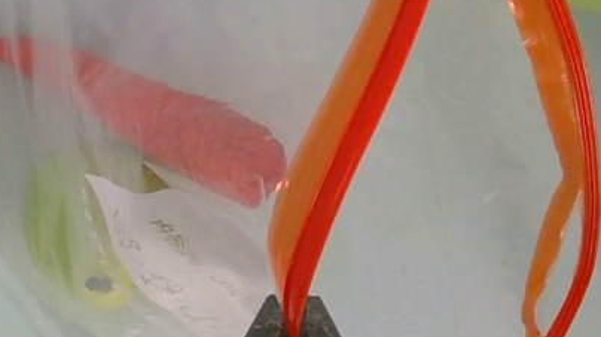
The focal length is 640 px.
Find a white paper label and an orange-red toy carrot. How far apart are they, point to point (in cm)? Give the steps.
White paper label: pixel (195, 264), depth ≈ 33.2 cm
Orange-red toy carrot: pixel (186, 131), depth ≈ 32.0 cm
Offset across the image ≈ 6.8 cm
Depth offset = 33.2 - 32.0 = 1.2 cm
Distance = sqrt(offset across the image^2 + depth offset^2) = sqrt(6.8^2 + 1.2^2) = 6.9 cm
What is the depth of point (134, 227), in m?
0.319
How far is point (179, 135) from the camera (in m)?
0.319
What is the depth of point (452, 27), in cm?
37.0
